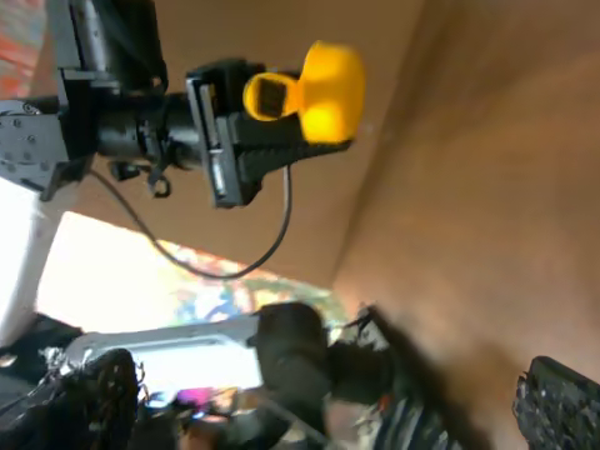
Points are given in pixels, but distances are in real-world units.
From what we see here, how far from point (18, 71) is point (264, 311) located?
1.060 m

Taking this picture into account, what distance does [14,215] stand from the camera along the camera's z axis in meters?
0.343

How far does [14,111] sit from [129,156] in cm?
8.1

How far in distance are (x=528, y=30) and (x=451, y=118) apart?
0.148 m

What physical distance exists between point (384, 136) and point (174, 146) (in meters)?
0.652

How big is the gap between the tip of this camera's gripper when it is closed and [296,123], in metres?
0.208

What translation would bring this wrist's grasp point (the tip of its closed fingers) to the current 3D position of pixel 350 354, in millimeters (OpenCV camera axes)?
(45, 98, 319)

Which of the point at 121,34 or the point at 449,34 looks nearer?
the point at 121,34

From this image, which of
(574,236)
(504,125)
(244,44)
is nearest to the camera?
(574,236)

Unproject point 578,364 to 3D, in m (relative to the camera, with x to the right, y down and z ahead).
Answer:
(0.167, 0.084, 0.229)

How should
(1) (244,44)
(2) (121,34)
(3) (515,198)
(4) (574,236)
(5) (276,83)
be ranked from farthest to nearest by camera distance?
(1) (244,44), (3) (515,198), (2) (121,34), (4) (574,236), (5) (276,83)

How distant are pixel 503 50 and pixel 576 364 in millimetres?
359

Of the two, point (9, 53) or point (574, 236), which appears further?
point (9, 53)

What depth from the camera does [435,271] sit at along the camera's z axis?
45.1 cm

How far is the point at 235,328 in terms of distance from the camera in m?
0.413

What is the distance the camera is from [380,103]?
953mm

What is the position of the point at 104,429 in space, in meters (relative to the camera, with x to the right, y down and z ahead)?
(-0.040, 0.042, 0.087)

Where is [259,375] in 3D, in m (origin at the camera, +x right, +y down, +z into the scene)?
(-0.038, 0.144, 0.393)

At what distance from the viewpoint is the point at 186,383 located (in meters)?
0.404

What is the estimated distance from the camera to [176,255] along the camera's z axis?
0.989 m

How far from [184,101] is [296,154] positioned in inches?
3.66

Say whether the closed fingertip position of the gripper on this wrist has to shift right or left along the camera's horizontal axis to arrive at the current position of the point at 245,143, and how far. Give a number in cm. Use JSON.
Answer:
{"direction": "left", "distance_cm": 4.4}

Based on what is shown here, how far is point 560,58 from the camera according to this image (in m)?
0.331

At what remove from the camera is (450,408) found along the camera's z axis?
13.57 inches

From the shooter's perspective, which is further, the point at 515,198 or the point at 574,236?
the point at 515,198

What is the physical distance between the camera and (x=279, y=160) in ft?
0.935

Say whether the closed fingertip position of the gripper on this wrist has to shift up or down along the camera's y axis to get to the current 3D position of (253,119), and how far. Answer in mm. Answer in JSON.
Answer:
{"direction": "up", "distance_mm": 105}
